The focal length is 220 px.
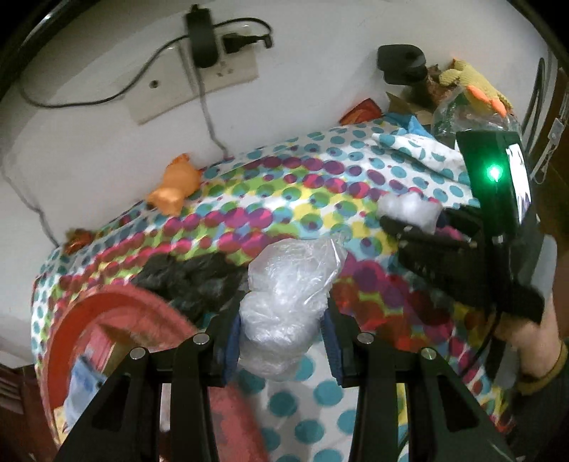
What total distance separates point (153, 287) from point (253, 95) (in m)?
0.269

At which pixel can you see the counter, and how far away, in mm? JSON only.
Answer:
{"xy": [285, 185], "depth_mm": 272}

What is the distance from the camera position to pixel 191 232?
0.822 feet

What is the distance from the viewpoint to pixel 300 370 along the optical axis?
0.159m

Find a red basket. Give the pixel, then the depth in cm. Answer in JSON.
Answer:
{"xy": [107, 320], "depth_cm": 19.5}

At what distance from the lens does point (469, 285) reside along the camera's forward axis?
92mm

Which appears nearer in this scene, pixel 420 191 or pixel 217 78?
pixel 217 78

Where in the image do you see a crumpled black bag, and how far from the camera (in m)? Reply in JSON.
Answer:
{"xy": [192, 277], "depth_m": 0.180}

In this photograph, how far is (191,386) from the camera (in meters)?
0.050

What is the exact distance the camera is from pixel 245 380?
15.8 centimetres

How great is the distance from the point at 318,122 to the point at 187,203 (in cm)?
24.7

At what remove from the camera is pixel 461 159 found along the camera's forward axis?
8.80 inches

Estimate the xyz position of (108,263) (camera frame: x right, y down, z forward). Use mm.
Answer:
(-250, 33, 239)

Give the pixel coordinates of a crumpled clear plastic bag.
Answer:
(288,299)

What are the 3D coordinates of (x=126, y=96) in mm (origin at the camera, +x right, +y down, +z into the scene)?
(-193, -177, 171)

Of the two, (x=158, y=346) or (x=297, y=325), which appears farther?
(x=158, y=346)

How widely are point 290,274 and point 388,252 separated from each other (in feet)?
0.492

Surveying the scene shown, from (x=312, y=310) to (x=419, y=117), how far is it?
0.406 meters

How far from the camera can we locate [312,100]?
29.0 centimetres

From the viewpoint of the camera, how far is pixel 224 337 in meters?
0.076

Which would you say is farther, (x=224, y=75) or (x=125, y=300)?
(x=224, y=75)
